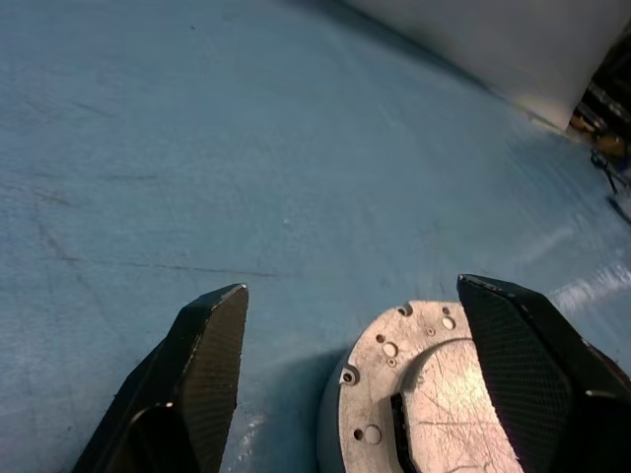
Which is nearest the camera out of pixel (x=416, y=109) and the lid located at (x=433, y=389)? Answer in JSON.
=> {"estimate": "lid located at (x=433, y=389)"}
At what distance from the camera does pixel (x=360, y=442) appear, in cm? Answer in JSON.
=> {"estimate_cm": 11.9}
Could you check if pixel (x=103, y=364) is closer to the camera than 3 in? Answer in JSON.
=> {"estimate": false}
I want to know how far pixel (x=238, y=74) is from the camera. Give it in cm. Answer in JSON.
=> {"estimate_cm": 26.1}
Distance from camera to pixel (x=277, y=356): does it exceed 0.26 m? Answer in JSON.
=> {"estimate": false}
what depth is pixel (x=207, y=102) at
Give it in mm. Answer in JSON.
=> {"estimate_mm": 226}
